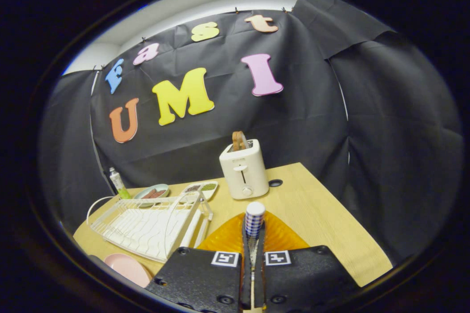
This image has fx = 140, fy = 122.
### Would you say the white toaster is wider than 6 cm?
Yes.

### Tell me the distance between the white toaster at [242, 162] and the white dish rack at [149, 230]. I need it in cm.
Around 37.0 cm.

